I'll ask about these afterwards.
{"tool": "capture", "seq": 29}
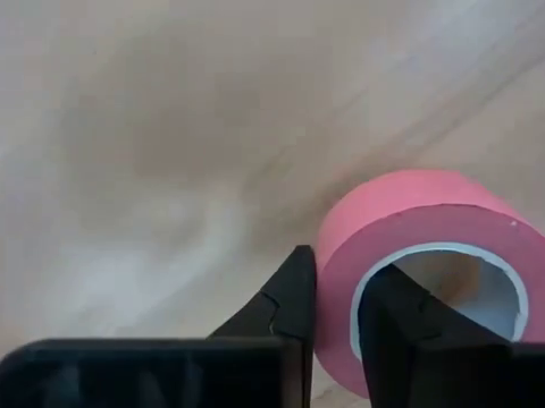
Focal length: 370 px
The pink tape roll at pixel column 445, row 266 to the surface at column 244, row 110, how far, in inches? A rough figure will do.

3 inches

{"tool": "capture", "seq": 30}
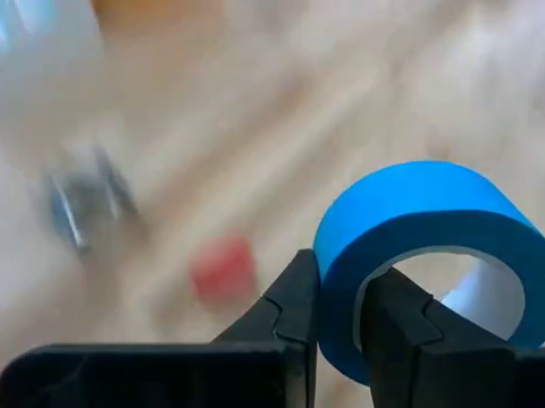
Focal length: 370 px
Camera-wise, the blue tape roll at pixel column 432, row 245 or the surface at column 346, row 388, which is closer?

The blue tape roll at pixel column 432, row 245

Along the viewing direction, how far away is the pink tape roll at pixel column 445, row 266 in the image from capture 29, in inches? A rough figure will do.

4 inches

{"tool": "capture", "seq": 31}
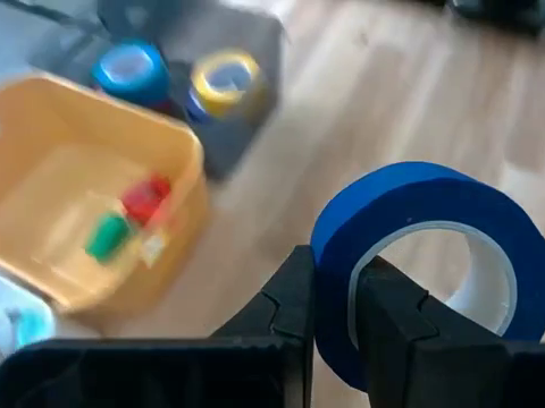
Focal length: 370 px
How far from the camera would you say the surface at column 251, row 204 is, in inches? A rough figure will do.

13 inches

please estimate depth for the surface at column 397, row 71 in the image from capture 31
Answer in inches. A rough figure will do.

16 inches

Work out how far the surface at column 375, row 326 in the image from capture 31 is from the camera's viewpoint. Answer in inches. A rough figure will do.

3 inches

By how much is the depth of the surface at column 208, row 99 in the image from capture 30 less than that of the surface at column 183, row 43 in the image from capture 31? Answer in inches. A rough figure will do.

6 inches

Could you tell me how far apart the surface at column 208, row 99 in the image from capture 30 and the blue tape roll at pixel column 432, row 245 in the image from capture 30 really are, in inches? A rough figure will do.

10 inches

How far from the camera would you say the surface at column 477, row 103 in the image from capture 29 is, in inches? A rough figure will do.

4 inches

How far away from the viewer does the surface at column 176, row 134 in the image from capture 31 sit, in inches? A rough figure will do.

11 inches

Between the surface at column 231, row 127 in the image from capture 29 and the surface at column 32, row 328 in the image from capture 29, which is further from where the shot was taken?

The surface at column 32, row 328 in the image from capture 29

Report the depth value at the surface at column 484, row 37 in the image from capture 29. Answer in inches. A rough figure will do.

4 inches

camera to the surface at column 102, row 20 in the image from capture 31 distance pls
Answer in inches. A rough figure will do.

15 inches

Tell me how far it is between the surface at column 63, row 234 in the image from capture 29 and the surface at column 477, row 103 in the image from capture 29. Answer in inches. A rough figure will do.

5 inches

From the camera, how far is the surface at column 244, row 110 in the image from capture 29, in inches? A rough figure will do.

4 inches

